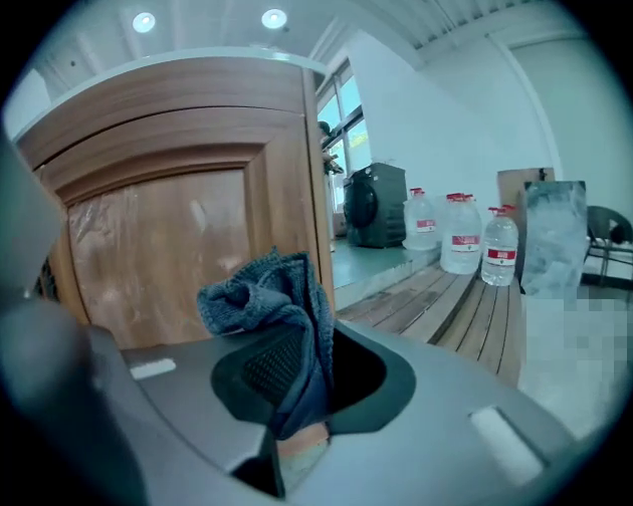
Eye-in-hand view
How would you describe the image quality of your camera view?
Brightly lit, with fisheye distortion and dark corners.

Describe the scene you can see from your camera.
A wooden panelled door or cabinet front stands on the left, with a blue cloth at the gripper in front of it. To the right, large clear bottles with red and white labels stand on a wooden slatted surface, near a dark front-loading machine that looks like a washer. The room has white walls, ceiling lights and a tall window.

Depth-wise, how much farther is pixel (364, 246) than the wooden slat platform seen at (449, 296), in meters? Just the number.
1.10

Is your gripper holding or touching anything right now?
Yes, a dark blue cloth is at my gripper and appears to be held by it.

